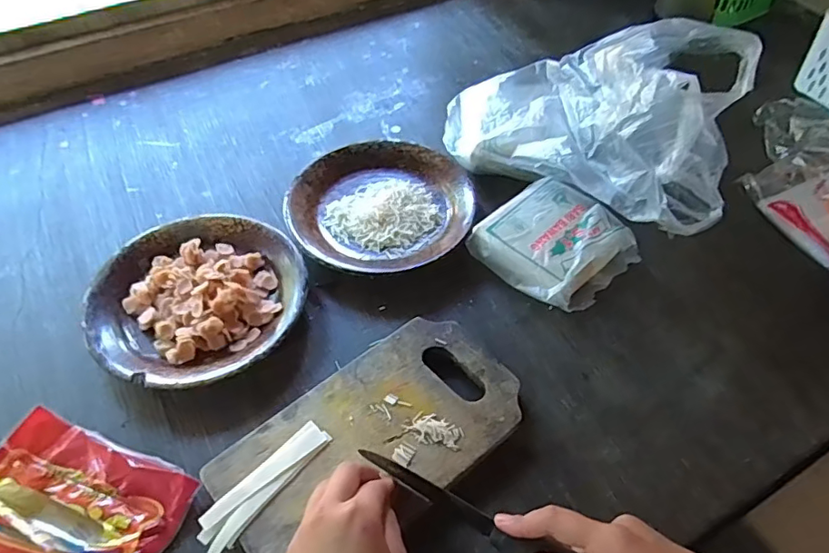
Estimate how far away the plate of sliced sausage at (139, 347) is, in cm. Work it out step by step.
Edge pixels: (82, 303), (305, 301)
Actual size: about 20.0 cm
Apparent size = sqrt((305 - 82)^2 + (303 - 301)^2) = 223 px
Focal length: about 540 px
Distance from the camera = focal length * actual size / apparent size = 540 * 20.0 / 223 = 48.4 cm
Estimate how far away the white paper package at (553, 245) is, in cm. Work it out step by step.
Edge pixels: (490, 213), (593, 303)
Actual size: about 13.1 cm
Apparent size = sqrt((593 - 490)^2 + (303 - 213)^2) = 137 px
Distance from the camera = focal length * actual size / apparent size = 540 * 13.1 / 137 = 51.6 cm
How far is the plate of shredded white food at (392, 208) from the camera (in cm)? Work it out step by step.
Edge pixels: (283, 208), (476, 208)
Actual size: about 19.9 cm
Apparent size = 476 - 283 = 193 px
Distance from the camera = focal length * actual size / apparent size = 540 * 19.9 / 193 = 55.7 cm
